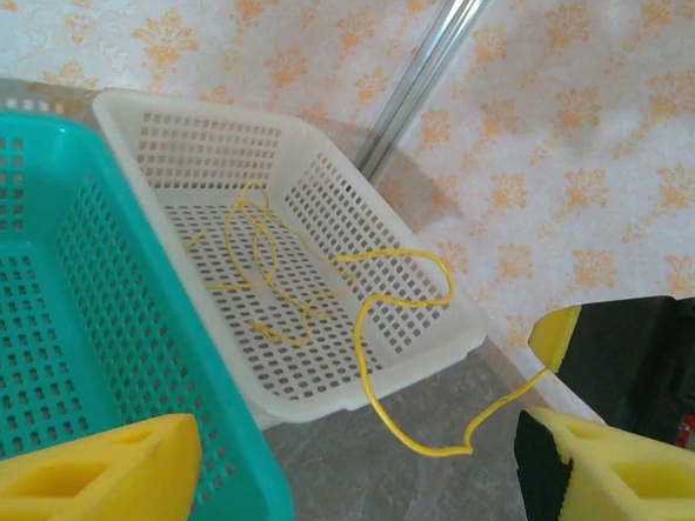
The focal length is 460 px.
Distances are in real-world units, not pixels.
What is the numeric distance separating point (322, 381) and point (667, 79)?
462mm

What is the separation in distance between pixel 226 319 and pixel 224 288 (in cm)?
3.8

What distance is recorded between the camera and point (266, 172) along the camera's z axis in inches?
22.50

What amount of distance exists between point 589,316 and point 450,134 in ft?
1.571

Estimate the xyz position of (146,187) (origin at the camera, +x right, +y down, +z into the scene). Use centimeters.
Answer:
(-15.0, -5.4, 34.4)

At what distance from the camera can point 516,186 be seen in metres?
0.589

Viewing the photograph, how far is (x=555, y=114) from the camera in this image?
1.793 feet

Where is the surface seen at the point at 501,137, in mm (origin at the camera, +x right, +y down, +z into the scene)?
(199, -159, 594)

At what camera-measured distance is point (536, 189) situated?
57.3 centimetres

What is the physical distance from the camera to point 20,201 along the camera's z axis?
36.0 centimetres

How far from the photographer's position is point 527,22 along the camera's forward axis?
1.812 feet

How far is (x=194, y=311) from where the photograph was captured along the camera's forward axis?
0.933ft

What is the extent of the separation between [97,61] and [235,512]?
37.6 cm

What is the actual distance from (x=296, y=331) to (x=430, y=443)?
0.551ft

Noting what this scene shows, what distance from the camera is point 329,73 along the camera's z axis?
0.564m

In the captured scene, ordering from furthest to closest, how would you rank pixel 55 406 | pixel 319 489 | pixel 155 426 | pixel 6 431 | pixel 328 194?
pixel 328 194, pixel 319 489, pixel 55 406, pixel 6 431, pixel 155 426

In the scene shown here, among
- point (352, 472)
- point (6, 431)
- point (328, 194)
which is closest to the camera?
point (6, 431)

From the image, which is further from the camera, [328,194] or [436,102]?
[436,102]

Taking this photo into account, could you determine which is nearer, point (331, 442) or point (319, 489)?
point (319, 489)

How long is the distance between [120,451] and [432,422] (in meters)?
0.424

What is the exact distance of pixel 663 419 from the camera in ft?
0.523

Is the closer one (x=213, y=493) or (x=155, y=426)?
(x=155, y=426)

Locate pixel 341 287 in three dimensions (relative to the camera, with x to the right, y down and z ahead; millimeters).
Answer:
(-7, 31, 523)
